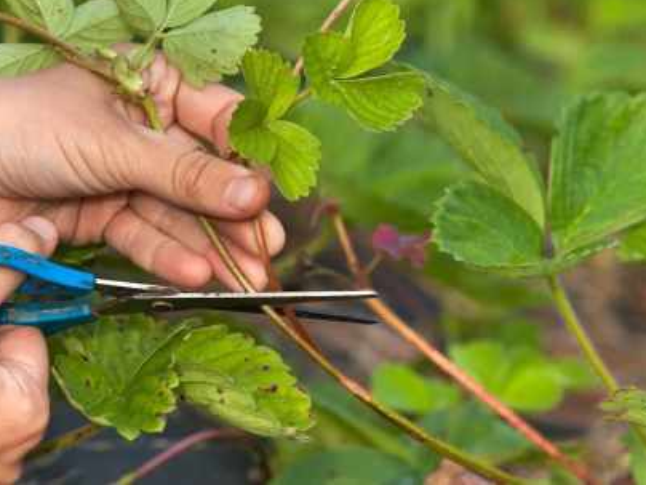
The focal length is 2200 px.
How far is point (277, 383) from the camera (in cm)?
86.1
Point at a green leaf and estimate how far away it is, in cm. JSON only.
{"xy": [622, 164], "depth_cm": 93.1}
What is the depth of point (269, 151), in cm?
84.7
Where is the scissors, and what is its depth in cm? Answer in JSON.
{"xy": [115, 298], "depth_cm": 88.5}
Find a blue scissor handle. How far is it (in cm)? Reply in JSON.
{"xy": [34, 287], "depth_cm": 87.9}
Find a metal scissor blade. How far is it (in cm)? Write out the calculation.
Position in the image: (229, 300)
Edge pixels: (101, 309), (376, 293)
Size in pixels = √((376 - 101)² + (309 - 293)²) = 275 px
Real size ≈ 11.0 cm
Depth = focal length × real size / size in pixels = 2200 × 11.0 / 275 = 88.0 cm
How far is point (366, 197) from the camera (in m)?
1.082
